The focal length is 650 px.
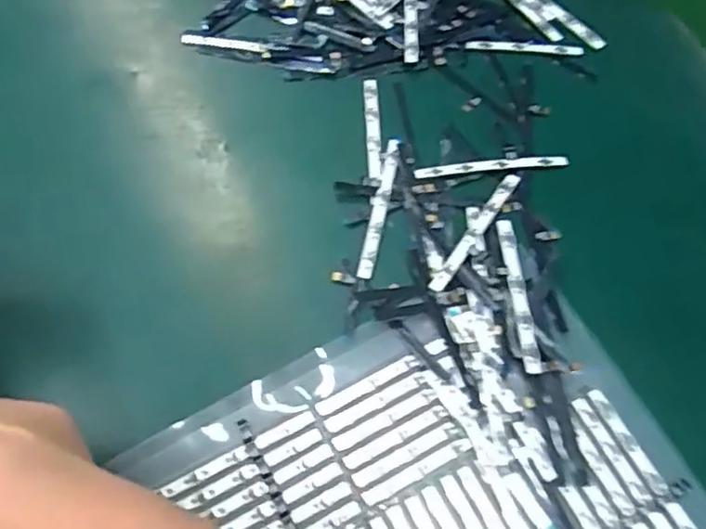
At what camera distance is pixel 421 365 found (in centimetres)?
22.0

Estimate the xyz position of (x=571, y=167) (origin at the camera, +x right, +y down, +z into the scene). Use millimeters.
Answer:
(86, -38, 253)

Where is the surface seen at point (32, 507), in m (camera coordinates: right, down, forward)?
(-0.060, 0.045, 0.120)

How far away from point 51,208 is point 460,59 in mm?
177

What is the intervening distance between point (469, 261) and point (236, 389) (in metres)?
0.093

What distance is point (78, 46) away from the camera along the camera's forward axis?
0.943 ft

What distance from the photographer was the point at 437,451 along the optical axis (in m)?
0.209

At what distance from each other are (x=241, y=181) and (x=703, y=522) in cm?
19.7

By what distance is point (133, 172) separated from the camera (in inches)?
10.15

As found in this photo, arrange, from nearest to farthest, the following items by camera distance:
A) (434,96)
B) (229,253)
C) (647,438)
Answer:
(647,438)
(229,253)
(434,96)

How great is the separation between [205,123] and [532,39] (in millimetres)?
144

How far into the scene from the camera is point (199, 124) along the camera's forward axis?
264mm

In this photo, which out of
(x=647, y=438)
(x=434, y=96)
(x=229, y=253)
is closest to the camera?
(x=647, y=438)

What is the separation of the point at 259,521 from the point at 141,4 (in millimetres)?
232

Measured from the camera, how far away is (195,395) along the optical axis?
8.58 inches

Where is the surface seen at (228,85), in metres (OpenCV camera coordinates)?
(-0.053, -0.075, 0.272)

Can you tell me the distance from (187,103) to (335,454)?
0.156 metres

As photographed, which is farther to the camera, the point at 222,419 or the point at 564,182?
the point at 564,182

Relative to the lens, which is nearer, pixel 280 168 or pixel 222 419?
pixel 222 419

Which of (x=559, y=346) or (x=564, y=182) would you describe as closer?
(x=559, y=346)

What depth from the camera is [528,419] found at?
0.212 meters

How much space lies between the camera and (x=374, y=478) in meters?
0.206

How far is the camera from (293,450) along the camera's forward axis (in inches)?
8.22
